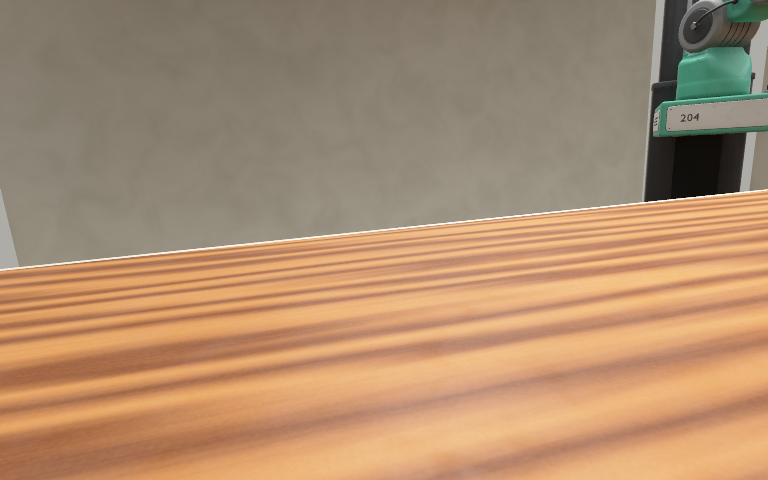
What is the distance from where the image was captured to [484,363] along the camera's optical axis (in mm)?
214

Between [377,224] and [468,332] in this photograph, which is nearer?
[468,332]

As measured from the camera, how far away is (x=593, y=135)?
4.927 meters

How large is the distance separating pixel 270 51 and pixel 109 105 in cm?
143.5

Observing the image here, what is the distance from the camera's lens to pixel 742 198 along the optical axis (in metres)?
0.693

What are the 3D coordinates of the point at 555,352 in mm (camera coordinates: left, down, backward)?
(-90, 59, -221)

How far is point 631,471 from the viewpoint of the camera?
0.459ft

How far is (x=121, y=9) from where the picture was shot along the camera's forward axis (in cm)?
347.1

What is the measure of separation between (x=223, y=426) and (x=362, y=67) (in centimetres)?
427.4

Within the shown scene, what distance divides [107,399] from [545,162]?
511.3 cm

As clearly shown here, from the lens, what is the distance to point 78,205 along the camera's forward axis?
3.645 metres

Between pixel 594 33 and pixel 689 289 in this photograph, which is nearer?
pixel 689 289

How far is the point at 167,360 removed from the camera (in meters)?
0.236

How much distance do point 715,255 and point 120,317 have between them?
49.6 cm

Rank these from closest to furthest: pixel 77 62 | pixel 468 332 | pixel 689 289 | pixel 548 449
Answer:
pixel 548 449
pixel 468 332
pixel 689 289
pixel 77 62

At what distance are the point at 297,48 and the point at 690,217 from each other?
155.09 inches

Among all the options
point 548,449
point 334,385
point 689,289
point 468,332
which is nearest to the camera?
point 548,449

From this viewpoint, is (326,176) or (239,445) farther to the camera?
(326,176)

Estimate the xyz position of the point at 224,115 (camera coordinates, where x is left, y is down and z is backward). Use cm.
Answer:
(144.3, -112.6, -382.5)

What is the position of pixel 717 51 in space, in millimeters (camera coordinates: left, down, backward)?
(-767, -434, -973)

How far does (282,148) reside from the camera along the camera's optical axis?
401.4 centimetres

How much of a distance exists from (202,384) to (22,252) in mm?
4515

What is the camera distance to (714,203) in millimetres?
659
